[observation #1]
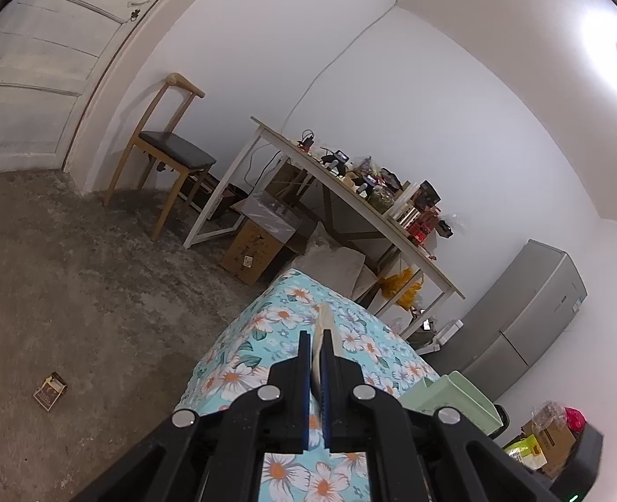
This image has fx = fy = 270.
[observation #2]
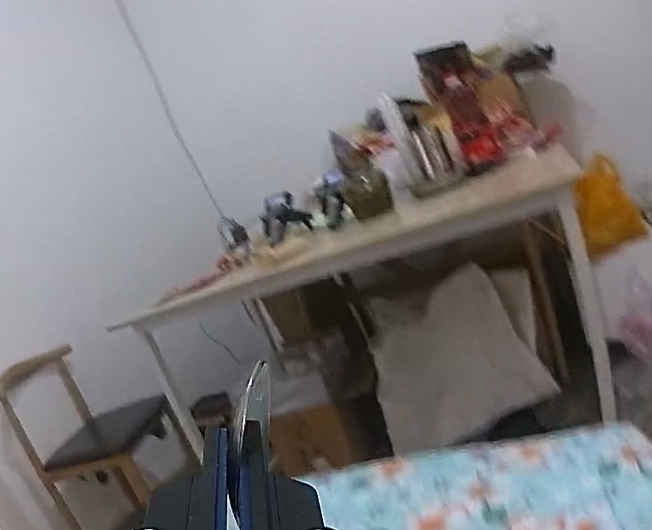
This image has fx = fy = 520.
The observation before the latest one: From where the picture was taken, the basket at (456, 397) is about 30.0 cm away.
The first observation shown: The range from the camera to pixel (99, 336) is 60.5 cm.
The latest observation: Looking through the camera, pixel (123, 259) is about 206.8 cm away.
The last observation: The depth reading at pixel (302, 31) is 225.0 cm.
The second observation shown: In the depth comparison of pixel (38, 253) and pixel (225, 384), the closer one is pixel (38, 253).
